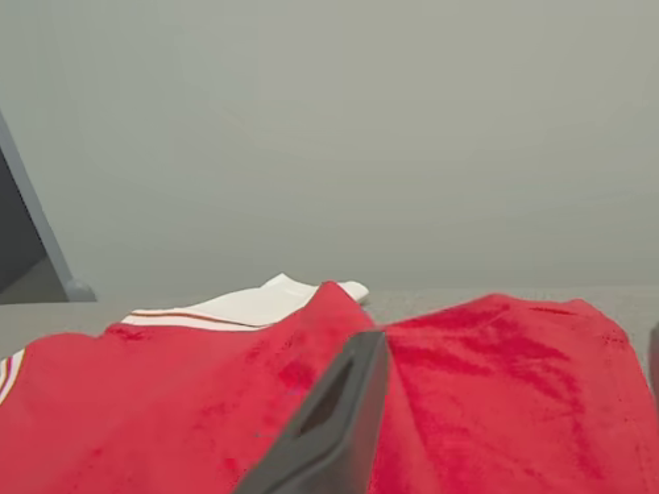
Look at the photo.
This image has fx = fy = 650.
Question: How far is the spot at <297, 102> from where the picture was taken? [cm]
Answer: About 78.5 cm

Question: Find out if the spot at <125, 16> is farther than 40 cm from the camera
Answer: Yes

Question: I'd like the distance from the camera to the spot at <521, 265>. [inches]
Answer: About 29.6 in

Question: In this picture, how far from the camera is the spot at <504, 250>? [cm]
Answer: About 75.3 cm

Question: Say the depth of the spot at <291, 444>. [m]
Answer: About 0.087 m

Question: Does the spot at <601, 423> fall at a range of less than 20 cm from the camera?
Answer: No

